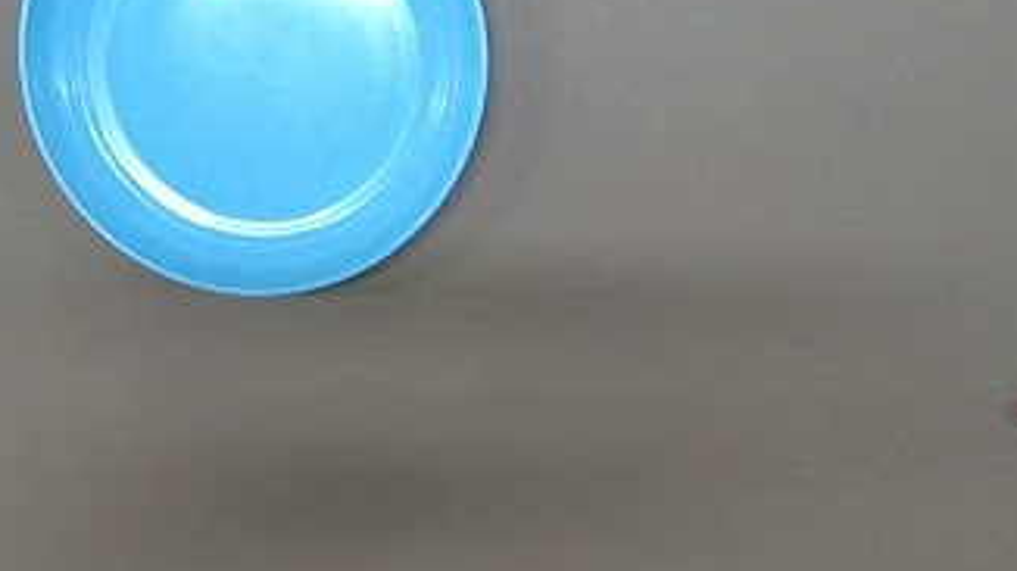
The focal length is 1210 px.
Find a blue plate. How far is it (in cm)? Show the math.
Position in the image: (254, 32)
Endpoints: (23, 56), (485, 56)
Apparent size = 485 - 23 = 462 px
Actual size: about 19.6 cm
Distance from the camera = focal length * actual size / apparent size = 1210 * 19.6 / 462 = 51.3 cm
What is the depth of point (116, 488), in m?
0.570
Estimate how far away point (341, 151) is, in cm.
53.0
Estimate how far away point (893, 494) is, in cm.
55.8
